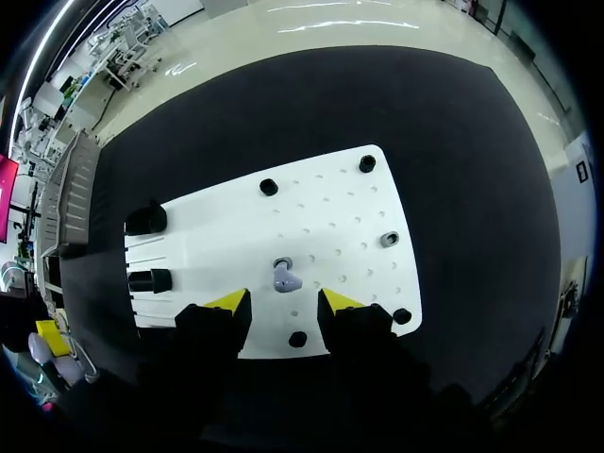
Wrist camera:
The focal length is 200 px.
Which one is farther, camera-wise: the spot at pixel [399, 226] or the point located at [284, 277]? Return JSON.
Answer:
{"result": "spot at pixel [399, 226]"}
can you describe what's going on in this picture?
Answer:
a wide fisheye view looks down on a white board with small holes and several dark pieces on it, lying on a black surface. two dark gripper fingers with yellow parts reach in from the bottom, near a small pale purple piece. a shiny floor and cluttered work areas show in the background.
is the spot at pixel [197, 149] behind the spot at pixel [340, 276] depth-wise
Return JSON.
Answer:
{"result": true}
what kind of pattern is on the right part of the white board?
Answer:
rows of small holes
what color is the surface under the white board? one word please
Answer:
black
